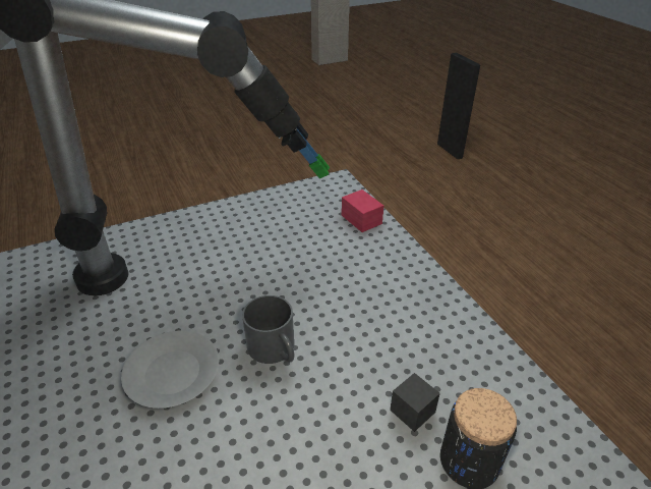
The camera sees the mug at (269, 319) at a depth of 96.4 centimeters.
The range from the camera to the cube at (414, 401) is 79.2 centimeters.
The box at (362, 210) lies at roughly 118.8 centimeters from the camera.
From the lens, the spot at (205, 363) is about 90.2 centimeters away.
The distance from the camera to the plate at (170, 369) comes out to 89.9 centimeters.
The spot at (243, 394) sits 86.3 centimeters from the camera.
The distance from the cube at (414, 401) to the box at (362, 210) is 51.3 centimeters.
